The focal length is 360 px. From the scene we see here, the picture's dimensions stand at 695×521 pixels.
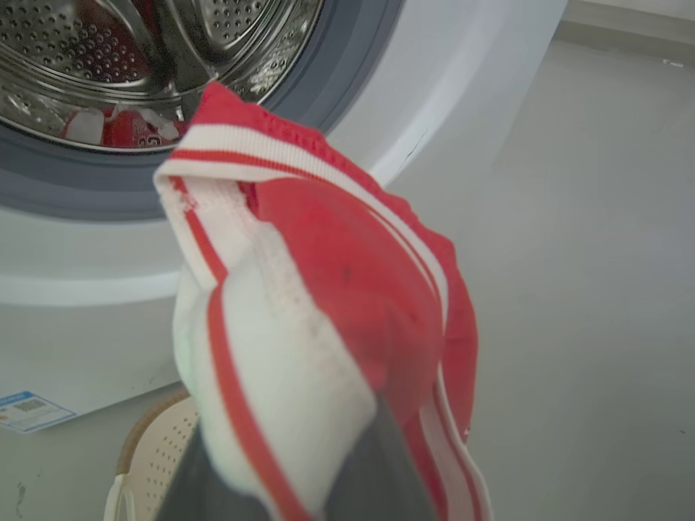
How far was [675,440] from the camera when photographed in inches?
20.58

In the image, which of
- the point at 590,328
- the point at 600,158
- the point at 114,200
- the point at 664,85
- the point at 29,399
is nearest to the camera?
the point at 114,200

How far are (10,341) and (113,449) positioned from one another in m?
0.242

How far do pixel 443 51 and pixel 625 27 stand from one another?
1482 mm

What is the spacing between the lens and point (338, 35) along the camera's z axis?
257 mm

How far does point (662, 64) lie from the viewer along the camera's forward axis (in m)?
1.239

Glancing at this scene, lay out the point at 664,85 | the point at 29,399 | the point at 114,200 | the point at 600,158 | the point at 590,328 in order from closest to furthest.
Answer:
1. the point at 114,200
2. the point at 29,399
3. the point at 590,328
4. the point at 600,158
5. the point at 664,85

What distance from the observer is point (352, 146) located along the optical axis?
0.313 meters

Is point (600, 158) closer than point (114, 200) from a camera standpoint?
No

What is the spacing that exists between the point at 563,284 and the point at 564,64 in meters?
0.900

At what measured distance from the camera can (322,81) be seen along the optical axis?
0.267m

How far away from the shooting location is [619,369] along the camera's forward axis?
1.900 feet

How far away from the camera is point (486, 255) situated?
697mm

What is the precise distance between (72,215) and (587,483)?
2.106 ft

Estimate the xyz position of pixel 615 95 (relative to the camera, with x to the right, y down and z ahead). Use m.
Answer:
(0.765, -0.473, 1.087)

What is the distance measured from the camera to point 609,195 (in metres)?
0.820

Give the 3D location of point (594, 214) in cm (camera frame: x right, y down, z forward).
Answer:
(49.6, -9.4, 78.1)

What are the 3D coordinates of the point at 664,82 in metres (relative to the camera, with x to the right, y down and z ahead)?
(0.971, -0.550, 1.165)

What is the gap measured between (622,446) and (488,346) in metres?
0.202

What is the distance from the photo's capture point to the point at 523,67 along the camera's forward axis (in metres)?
0.304

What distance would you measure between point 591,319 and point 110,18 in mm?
866

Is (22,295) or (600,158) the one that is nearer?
(22,295)
